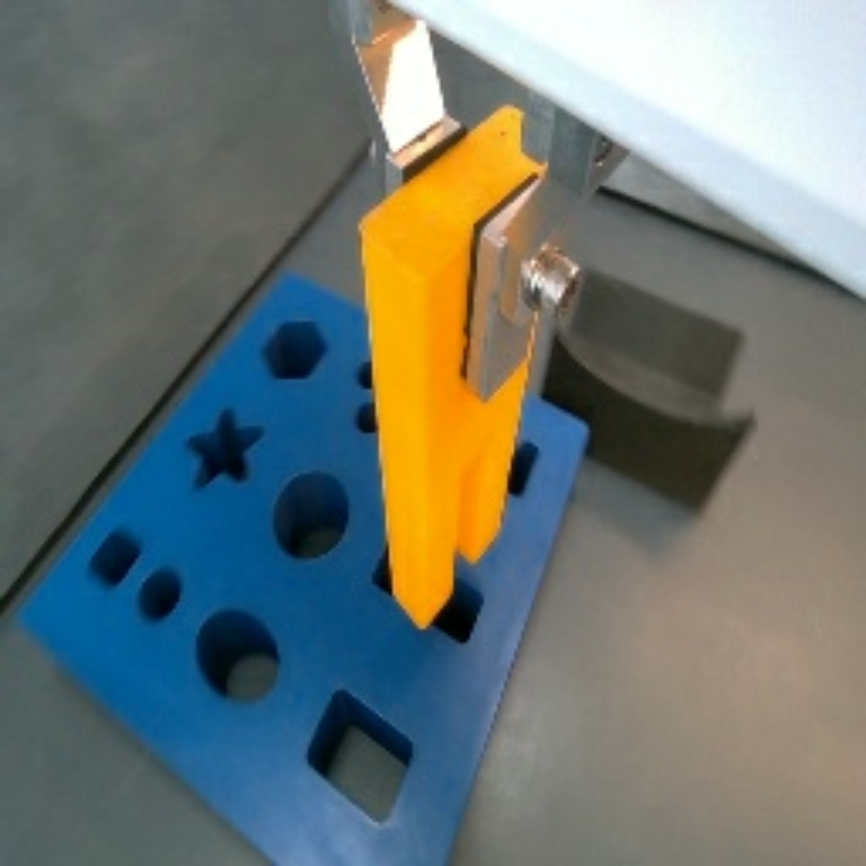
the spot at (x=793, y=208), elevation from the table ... 0.26 m
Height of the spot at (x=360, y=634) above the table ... 0.05 m
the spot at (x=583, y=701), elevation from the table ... 0.00 m
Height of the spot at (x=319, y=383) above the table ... 0.05 m
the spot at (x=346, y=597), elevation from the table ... 0.05 m
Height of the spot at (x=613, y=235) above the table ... 0.00 m
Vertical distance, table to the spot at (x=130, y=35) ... 0.13 m
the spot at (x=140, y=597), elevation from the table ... 0.05 m
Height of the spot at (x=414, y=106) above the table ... 0.24 m
